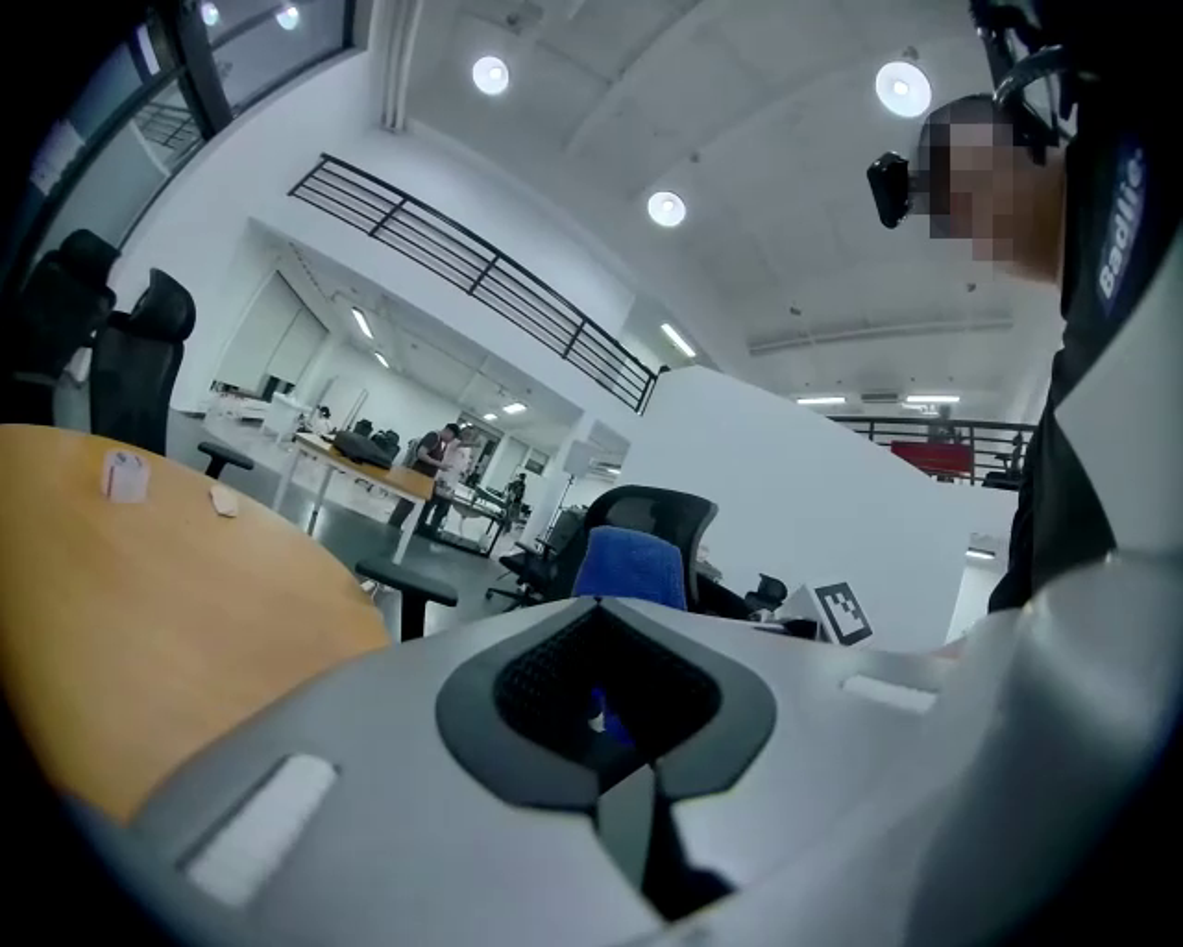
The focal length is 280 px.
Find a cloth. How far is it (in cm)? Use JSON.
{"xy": [633, 565], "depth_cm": 20.6}
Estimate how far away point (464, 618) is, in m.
1.80
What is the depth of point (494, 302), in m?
3.26
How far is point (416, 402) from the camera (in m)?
6.21
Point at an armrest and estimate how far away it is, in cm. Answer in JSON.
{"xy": [411, 579], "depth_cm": 55.4}
